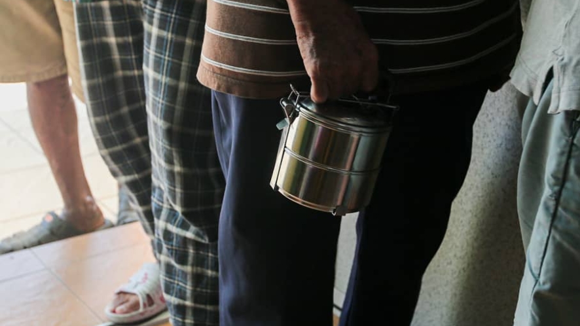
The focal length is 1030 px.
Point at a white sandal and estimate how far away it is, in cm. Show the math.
Position in the image: (143, 292)
Edge pixels: (122, 323), (158, 264)
Size in pixels = sqrt((158 - 122)**2 + (323 - 264)**2) = 69 px
Real size ~ 16.2 cm
Depth = focal length * real size / size in pixels = 1030 * 16.2 / 69 = 241.8 cm
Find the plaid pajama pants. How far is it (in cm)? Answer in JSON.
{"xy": [162, 139], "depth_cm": 195.0}
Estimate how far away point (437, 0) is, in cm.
165.0
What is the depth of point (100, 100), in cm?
212.6
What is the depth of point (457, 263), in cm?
213.3
